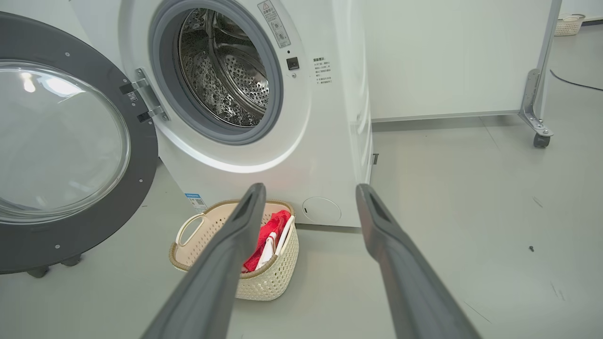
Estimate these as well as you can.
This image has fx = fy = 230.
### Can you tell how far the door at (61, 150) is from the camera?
That's 15.3 inches.

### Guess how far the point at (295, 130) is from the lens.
The camera is 19.8 inches from the point at (295, 130).

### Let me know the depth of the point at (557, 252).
Depth: 18.6 inches.

